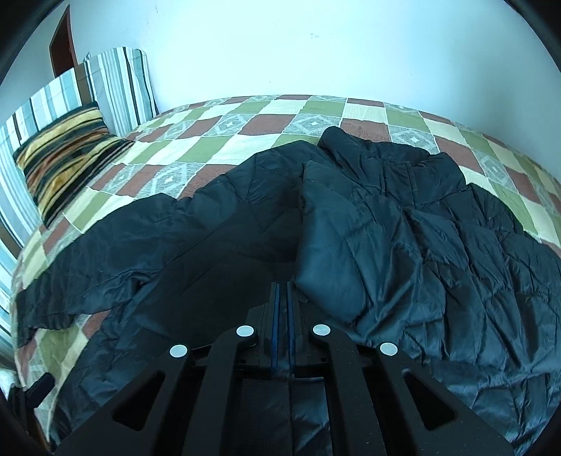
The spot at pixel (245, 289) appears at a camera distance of 17.1 centimetres.
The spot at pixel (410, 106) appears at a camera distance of 44.0 centimetres.
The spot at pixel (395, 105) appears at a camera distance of 44.3 centimetres.
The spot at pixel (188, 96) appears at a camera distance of 73.1 centimetres.
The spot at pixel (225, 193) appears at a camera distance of 24.2 centimetres.
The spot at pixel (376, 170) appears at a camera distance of 23.8 centimetres.
